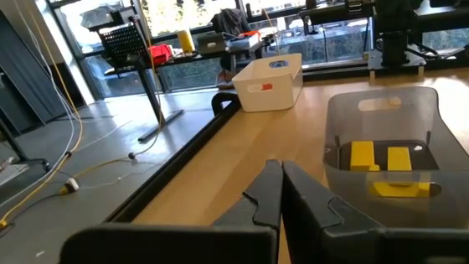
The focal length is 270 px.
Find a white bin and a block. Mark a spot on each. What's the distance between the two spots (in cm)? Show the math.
White bin: pixel (267, 82), depth ≈ 60.3 cm
Block: pixel (399, 164), depth ≈ 34.4 cm
Difference in the image plane ≈ 21.5 cm
Depth difference = 60.3 - 34.4 = 25.9 cm
Distance = √(difference in the image plane² + depth difference²) = √(21.5² + 25.9²) = 33.7 cm
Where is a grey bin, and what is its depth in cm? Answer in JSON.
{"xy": [390, 117], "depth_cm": 40.9}
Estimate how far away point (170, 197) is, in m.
0.41
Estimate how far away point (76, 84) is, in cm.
501.7
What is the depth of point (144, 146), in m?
2.98
